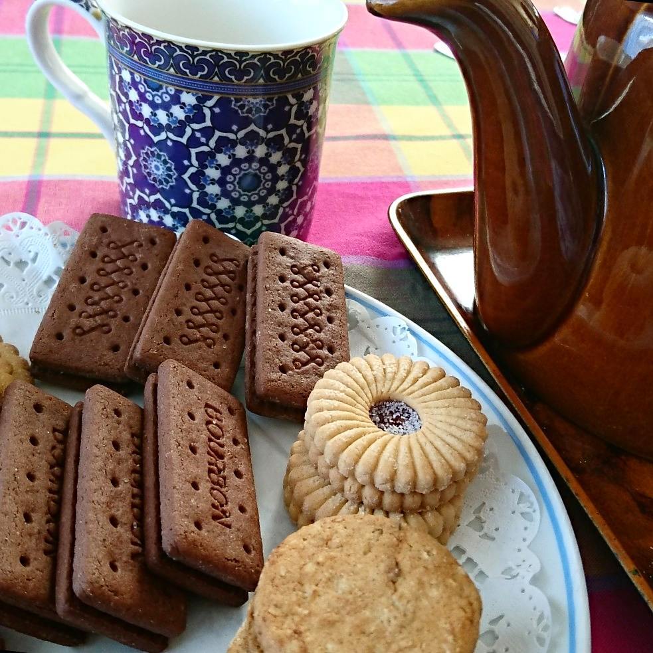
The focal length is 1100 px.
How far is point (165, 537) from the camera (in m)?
0.255
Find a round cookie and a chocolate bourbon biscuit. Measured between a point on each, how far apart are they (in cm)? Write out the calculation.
Round cookie: pixel (398, 427), depth ≈ 28.3 cm
Chocolate bourbon biscuit: pixel (116, 521), depth ≈ 26.0 cm
Difference across the image ≈ 7.1 cm
Depth difference = 28.3 - 26.0 = 2.3 cm
Total distance = √(difference across the image² + depth difference²) = √(7.1² + 2.3²) = 7.5 cm
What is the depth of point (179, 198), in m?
0.331
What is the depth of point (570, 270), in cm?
27.4
